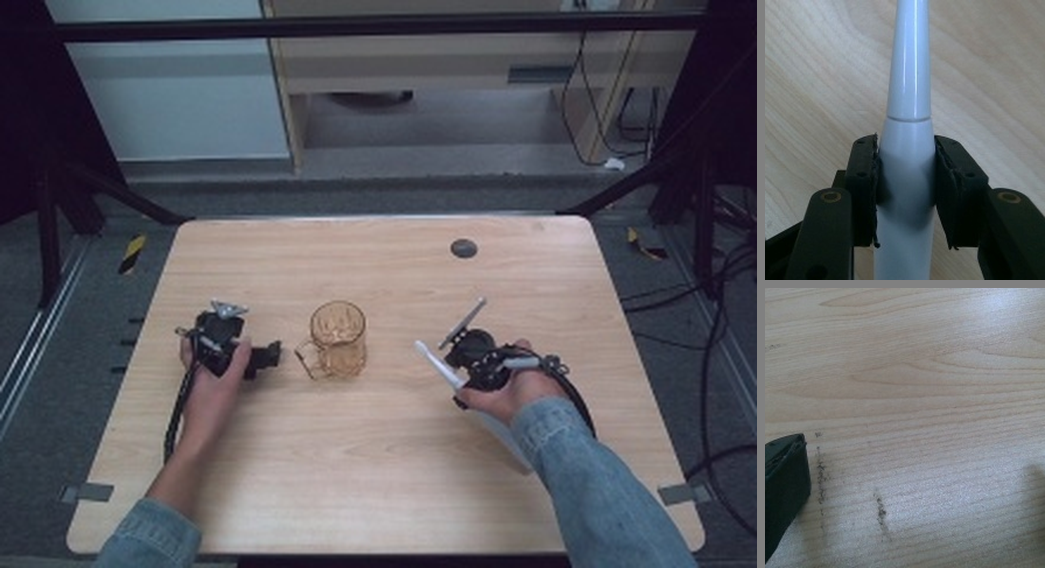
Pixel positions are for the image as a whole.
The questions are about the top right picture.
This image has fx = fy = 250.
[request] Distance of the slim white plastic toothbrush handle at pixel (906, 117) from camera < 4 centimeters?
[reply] no
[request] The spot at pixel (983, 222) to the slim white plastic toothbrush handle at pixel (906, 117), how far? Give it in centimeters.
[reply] 3.9 centimeters
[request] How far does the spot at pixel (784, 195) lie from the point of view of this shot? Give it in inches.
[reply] 5.6 inches
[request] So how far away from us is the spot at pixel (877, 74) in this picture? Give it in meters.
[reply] 0.145 meters
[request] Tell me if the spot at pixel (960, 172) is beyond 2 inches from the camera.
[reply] yes
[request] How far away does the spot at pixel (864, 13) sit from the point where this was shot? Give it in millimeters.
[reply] 144 millimeters
